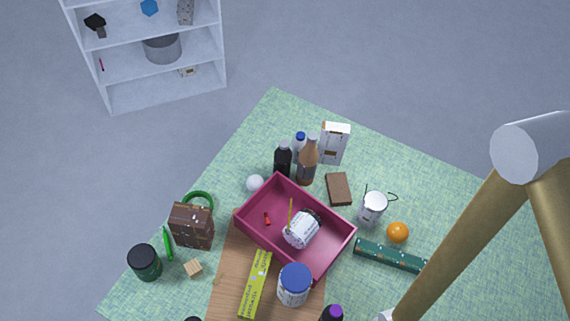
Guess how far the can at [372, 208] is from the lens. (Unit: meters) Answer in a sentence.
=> By my estimate, the can at [372, 208] is 1.182 m from the camera.
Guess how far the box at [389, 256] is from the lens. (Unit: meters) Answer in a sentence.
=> By my estimate, the box at [389, 256] is 1.182 m from the camera.
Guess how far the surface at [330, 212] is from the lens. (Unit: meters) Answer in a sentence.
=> By my estimate, the surface at [330, 212] is 1.215 m from the camera.
